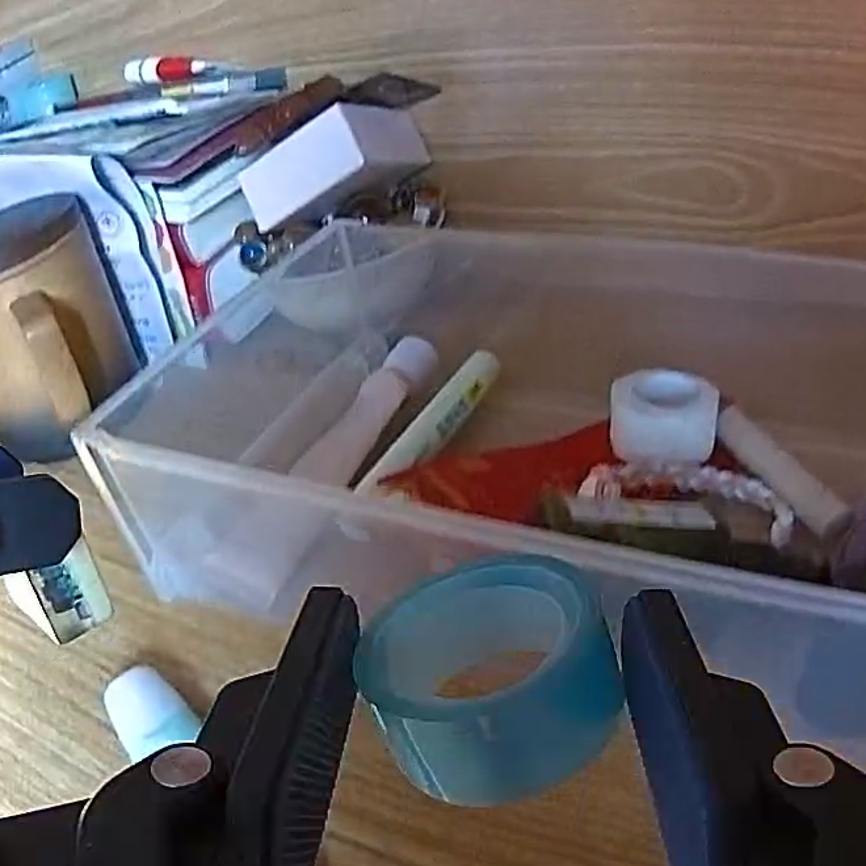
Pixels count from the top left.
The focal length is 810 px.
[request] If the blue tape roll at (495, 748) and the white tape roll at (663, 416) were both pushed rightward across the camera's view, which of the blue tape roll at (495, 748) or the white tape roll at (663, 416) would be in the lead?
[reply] the white tape roll
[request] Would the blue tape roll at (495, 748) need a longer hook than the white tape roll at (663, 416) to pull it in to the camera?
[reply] no
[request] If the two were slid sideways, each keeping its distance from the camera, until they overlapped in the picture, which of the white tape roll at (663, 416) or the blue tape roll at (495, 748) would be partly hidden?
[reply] the white tape roll
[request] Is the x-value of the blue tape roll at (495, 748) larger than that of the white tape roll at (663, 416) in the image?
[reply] no
